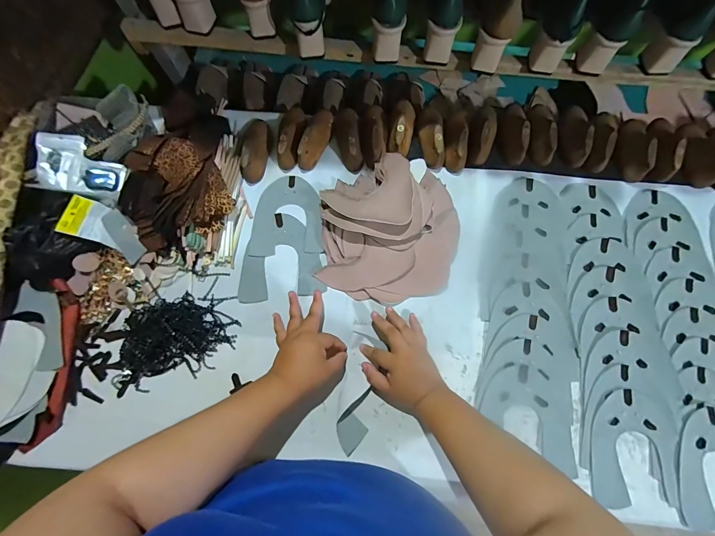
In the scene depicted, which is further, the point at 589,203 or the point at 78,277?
the point at 589,203

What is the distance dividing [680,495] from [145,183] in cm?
99.9

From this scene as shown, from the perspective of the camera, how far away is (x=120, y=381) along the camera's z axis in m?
0.550

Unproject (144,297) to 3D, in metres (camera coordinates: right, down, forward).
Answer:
(-0.376, 0.053, 0.587)

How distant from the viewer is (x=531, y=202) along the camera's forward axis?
63.8cm

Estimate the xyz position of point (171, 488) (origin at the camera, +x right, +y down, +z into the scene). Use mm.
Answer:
(-186, 220, 333)

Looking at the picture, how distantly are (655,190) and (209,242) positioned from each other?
0.855 m

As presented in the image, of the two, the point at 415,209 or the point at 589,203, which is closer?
the point at 415,209

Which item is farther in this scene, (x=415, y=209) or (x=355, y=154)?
(x=355, y=154)

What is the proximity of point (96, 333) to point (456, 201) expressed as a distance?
0.695 m

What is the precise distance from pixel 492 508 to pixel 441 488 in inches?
6.38

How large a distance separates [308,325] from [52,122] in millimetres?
648

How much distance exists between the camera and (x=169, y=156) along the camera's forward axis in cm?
59.5

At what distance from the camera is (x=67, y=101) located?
64.3cm

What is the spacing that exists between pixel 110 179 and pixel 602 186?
0.943 metres

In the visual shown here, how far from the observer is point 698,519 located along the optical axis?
0.495 meters

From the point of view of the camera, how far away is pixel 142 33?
632mm

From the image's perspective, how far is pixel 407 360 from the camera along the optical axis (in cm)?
52.0

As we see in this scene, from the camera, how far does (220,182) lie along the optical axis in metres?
0.610

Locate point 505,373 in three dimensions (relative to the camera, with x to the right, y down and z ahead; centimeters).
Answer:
(24.9, 17.7, 55.9)

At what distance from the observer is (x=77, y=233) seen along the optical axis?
56.7 centimetres
